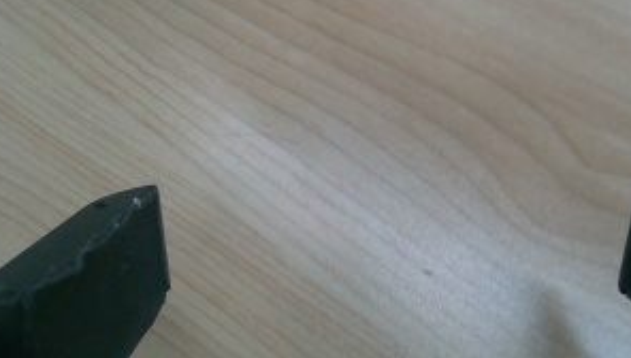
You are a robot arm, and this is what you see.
Operator: If you measured from the camera, how much farther would the spot at pixel x=231, y=301 be than the spot at pixel x=627, y=271 (cm)? Return JSON.
Robot: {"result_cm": 4}
Operator: For this photo, is the spot at pixel x=555, y=165 or the spot at pixel x=71, y=54 closer to the camera? Return JSON.
Robot: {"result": "spot at pixel x=555, y=165"}
Operator: Give me the range from the camera to the spot at pixel x=329, y=171. Use cm. Return JSON.
Robot: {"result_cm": 14}
Operator: How far back from the lens is the spot at pixel x=286, y=194 (cm)? Return JSON.
Robot: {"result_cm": 14}
Operator: So how far away from us is the spot at pixel x=233, y=139 in this picture (cm)? Return JSON.
Robot: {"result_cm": 15}
